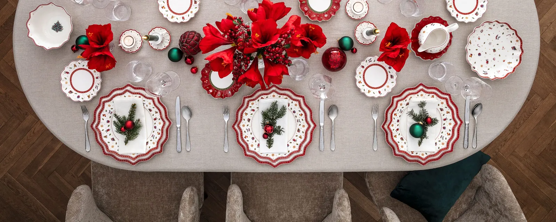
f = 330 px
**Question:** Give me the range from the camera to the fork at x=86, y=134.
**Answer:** 145 centimeters

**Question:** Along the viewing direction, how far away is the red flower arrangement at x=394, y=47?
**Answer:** 121 centimeters

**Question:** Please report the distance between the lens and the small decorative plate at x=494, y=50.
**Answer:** 145 centimeters

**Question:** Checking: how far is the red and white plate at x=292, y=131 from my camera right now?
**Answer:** 146 centimeters

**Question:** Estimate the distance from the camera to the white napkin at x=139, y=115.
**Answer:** 144 centimeters

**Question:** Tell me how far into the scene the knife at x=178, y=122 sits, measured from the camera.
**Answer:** 144 centimeters

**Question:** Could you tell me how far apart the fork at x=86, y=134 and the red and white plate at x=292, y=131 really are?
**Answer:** 89 centimeters

